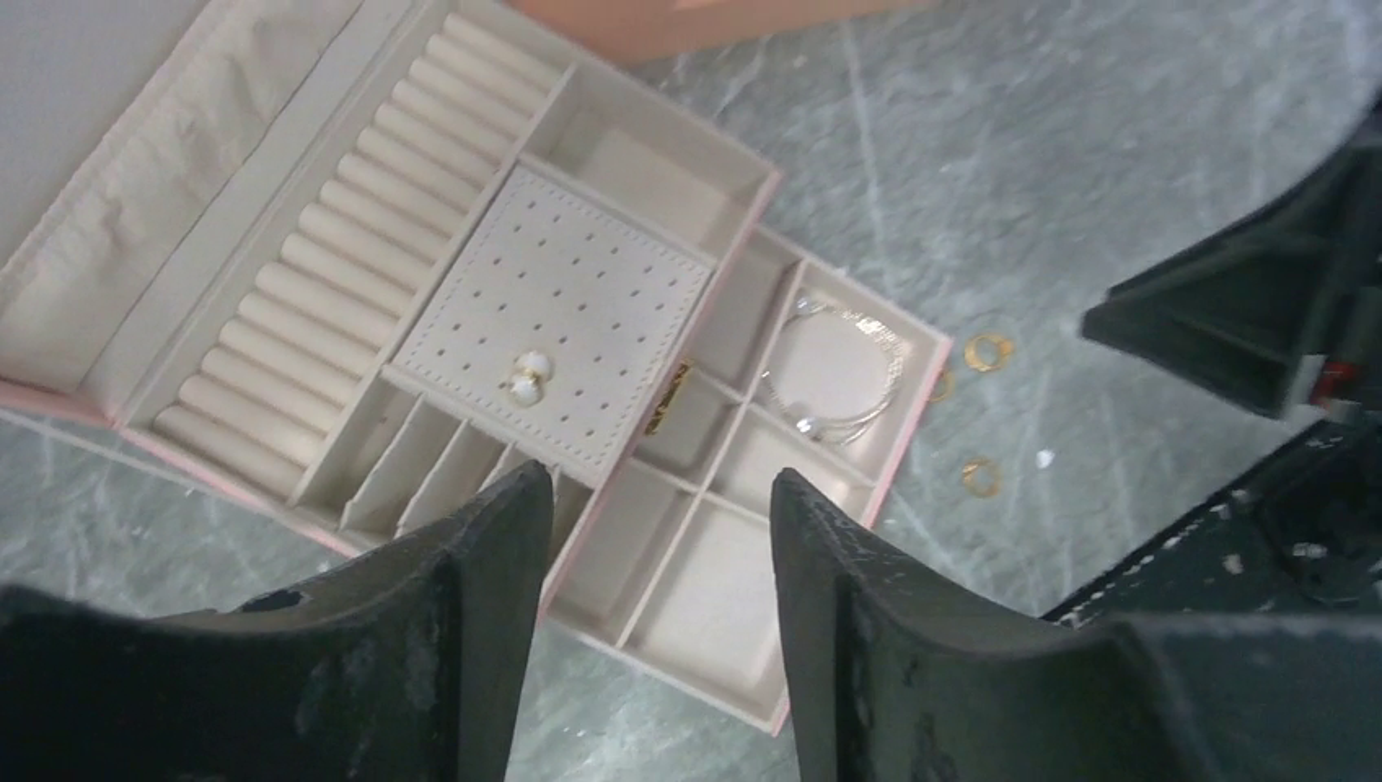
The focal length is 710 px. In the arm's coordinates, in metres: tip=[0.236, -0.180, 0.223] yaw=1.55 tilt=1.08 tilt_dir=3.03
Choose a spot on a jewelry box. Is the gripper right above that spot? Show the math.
Jewelry box: at (439, 281)
Going straight down, the gripper lands at: (611, 500)
Error right in the image ≈ -0.074 m
Error up in the image ≈ 0.087 m
Image right, in the arm's axes = (cos(yaw), sin(yaw)) = (cos(1.55), sin(1.55)) = (0.021, 1.000)
Image up, in the arm's axes = (-sin(yaw), cos(yaw)) = (-1.000, 0.021)
Move = error right × image right + error up × image up = -0.074 × (0.021, 1.000) + 0.087 × (-1.000, 0.021) = (-0.089, -0.072) m
Target = tip + move = (0.236, -0.180) + (-0.089, -0.072) = (0.147, -0.252) m
Length of the move = √((-0.089)² + (-0.072)²) = 0.114 m
Lined up (within 0.02 m)? 0.114 ≥ 0.02, so no
